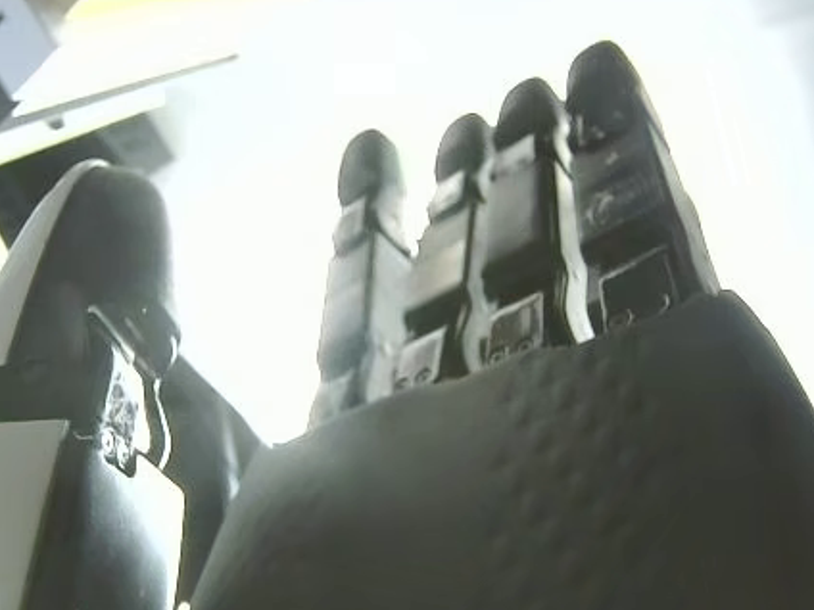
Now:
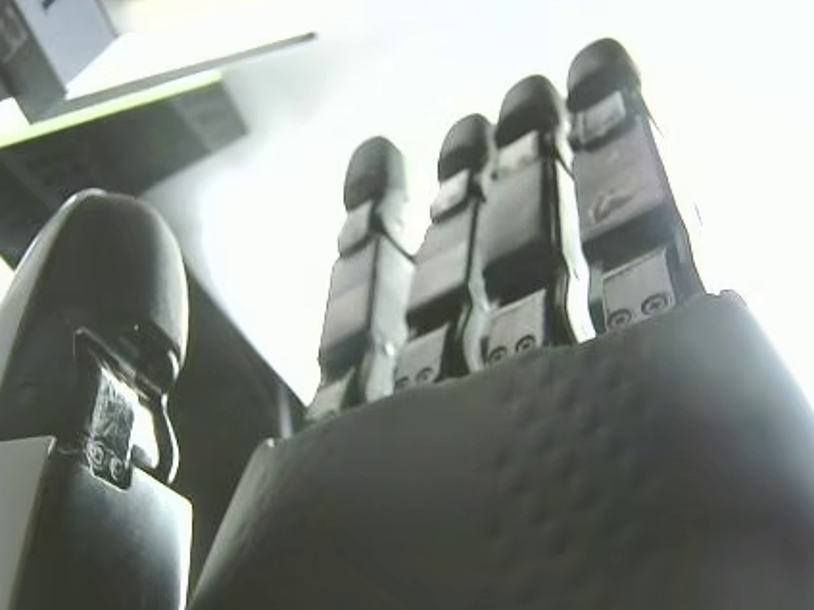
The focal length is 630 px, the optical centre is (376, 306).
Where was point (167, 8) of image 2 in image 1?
[99, 27]
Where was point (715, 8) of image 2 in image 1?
[590, 19]
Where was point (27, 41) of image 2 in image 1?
out of view
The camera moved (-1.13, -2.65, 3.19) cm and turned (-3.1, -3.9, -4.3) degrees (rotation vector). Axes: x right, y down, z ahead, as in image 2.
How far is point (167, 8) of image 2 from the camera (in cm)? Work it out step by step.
Same point in image 1: (99, 27)
Lens distortion: small
With the camera's turn undone = (99, 27) rotated by (3.1, 3.9, 4.3) degrees = (165, -25)
Shift in y = -25 − 8 = -33 px
Pixels from centre = -25 − 306 = -331 px
Depth = (focal length × move down − pixels from centre × move ahead) / shift = (630 × (-2.65) − (-331) × 3.19) / (-33) = (-1669.5 − (-1055.89)) / (-33) = -613.61 / (-33) = 18.6 cm
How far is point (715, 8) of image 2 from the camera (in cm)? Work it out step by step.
Same point in image 1: (590, 19)
Lens distortion: small
With the camera's turn undone = (590, 19) rotated by (3.1, 3.9, 4.3) degrees = (669, -12)
Shift in x = 669 − 715 = -46 px
Pixels from centre = 669 − 376 = 293 px
Depth = (focal length × move right − pixels from centre × move ahead) / shift = (630 × (-1.13) − 293 × 3.19) / (-46) = (-711.9 − 934.67) / (-46) = -1646.57 / (-46) = 35.8 cm
